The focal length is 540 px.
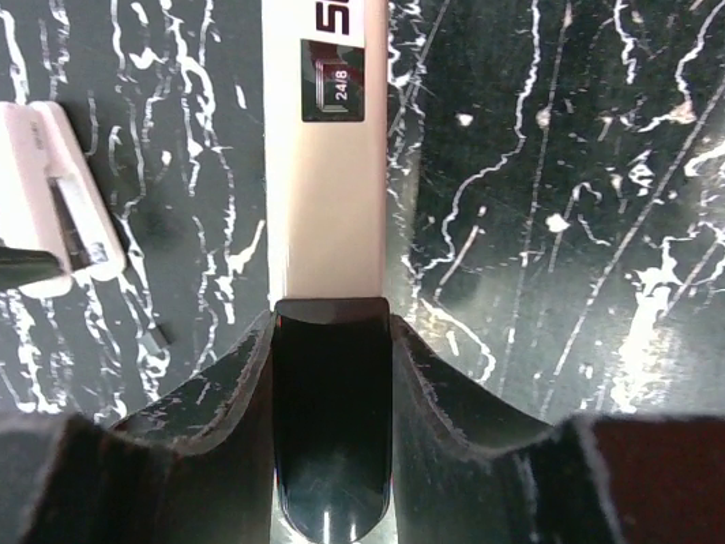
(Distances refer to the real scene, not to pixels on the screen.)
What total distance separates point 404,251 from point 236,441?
0.16 metres

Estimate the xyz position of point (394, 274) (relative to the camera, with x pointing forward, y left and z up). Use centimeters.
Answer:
(22.5, -1.3, -0.1)

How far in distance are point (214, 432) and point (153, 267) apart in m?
0.25

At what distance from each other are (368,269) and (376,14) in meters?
0.06

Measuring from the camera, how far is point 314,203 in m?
0.12

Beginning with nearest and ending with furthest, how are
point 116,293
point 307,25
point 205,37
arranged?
point 307,25
point 205,37
point 116,293

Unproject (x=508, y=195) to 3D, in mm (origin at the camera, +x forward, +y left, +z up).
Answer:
(193, -52, 27)

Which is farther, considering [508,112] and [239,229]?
[239,229]

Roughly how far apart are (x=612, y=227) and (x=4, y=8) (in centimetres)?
33.5

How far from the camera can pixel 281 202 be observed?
124 mm

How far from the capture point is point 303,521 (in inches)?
5.30

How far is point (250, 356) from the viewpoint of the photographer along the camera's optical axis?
0.354 feet

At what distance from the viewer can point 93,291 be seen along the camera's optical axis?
33.2cm

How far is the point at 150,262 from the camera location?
11.71 inches

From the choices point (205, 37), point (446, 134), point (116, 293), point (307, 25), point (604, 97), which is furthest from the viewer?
point (116, 293)

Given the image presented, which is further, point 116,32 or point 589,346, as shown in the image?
point 116,32

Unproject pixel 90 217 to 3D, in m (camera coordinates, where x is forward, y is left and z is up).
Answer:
(0.292, 0.153, 0.031)

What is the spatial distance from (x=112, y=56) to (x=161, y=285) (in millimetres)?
123

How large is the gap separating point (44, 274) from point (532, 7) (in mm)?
202

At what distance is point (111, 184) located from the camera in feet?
0.96

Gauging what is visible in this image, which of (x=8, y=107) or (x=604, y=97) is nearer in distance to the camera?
(x=604, y=97)

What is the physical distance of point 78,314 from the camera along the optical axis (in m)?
0.35

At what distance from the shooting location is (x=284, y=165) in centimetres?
12.1
